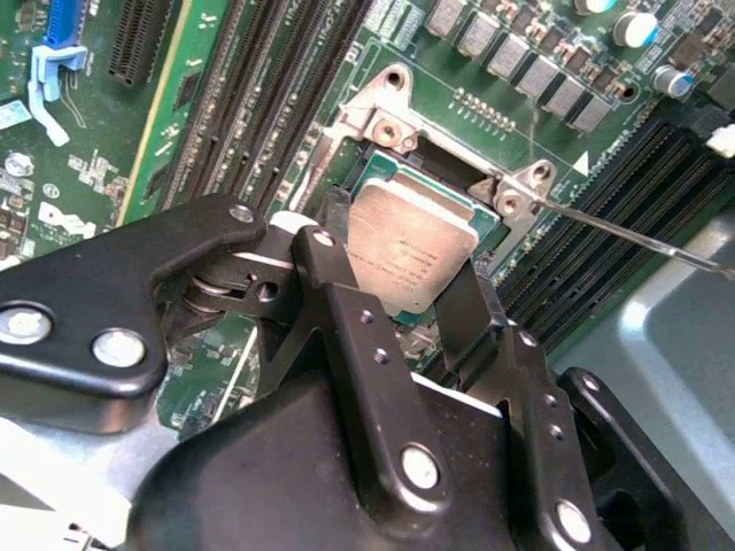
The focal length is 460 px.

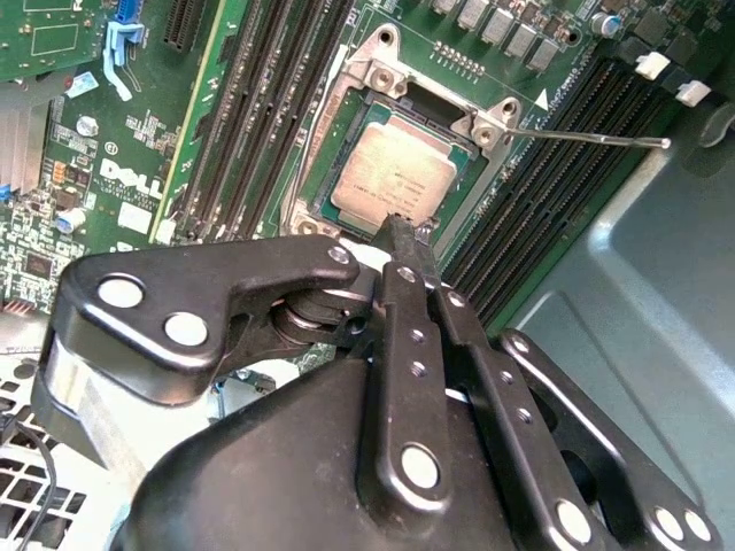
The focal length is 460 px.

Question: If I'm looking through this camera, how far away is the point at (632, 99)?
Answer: 17.8 centimetres

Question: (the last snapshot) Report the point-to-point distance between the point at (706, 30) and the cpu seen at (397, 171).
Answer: 12.5 centimetres

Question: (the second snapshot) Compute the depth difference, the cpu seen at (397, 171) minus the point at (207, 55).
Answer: 4.4 centimetres

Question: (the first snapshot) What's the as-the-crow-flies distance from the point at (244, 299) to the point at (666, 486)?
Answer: 9.6 centimetres

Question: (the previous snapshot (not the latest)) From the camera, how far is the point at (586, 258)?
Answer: 16.4 centimetres

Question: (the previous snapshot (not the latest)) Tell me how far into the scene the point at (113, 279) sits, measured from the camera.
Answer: 6.8 centimetres

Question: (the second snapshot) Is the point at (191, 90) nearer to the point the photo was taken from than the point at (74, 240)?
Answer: Yes

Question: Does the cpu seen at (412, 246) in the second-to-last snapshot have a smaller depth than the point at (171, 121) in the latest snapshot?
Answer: Yes

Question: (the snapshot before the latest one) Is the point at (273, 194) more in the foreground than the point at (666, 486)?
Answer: No

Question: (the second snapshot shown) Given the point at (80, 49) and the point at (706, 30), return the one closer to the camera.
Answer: The point at (80, 49)

